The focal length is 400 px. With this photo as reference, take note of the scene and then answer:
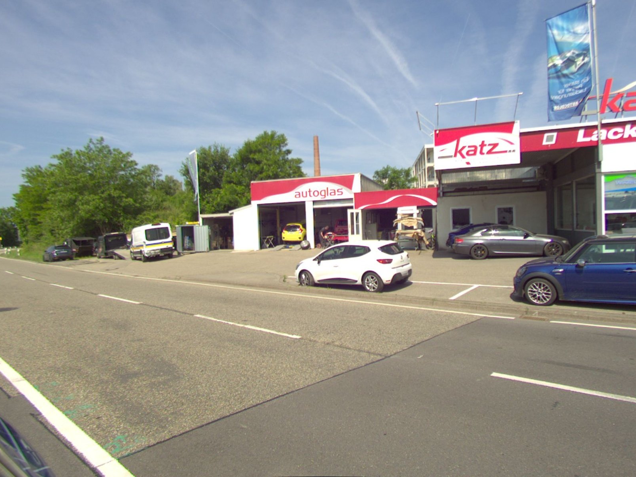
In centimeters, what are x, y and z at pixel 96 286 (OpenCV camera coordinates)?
(-951, 199, 1720)

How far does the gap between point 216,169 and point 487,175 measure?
27.5 m

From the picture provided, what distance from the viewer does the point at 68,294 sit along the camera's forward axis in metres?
13.9

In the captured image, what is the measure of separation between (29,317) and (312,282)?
7.38 meters

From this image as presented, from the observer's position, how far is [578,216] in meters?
16.4

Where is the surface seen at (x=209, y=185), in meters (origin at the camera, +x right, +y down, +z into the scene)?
(-10.91, -5.13, 39.96)

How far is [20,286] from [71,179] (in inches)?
1088

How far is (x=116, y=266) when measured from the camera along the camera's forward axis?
1169 inches

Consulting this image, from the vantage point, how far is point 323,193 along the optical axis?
26.8 metres

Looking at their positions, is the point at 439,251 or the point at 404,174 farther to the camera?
the point at 404,174

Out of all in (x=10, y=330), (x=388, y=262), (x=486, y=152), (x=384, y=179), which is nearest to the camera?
(x=10, y=330)

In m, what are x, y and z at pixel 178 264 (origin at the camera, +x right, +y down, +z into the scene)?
(-9.13, 1.67, 26.14)

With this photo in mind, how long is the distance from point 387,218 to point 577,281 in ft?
83.8

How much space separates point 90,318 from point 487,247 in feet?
46.7

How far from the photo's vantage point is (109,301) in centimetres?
1201

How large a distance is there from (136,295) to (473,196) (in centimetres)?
1807

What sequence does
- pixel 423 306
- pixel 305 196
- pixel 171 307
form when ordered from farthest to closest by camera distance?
pixel 305 196
pixel 171 307
pixel 423 306

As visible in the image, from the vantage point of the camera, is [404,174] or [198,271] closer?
[198,271]

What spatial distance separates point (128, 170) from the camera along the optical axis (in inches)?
1810

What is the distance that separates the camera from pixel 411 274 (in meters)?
11.9

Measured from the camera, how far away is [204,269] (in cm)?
2230

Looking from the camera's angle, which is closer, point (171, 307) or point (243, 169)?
point (171, 307)

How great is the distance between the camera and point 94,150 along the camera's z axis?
4446 centimetres
